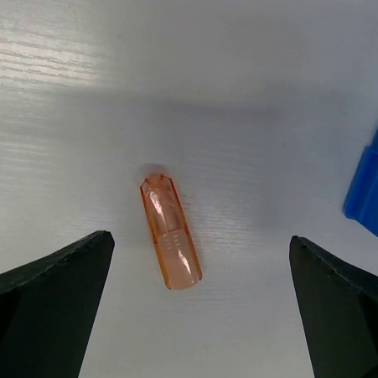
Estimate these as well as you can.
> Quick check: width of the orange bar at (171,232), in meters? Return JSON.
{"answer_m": 0.024}
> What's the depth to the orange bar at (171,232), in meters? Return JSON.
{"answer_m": 0.209}
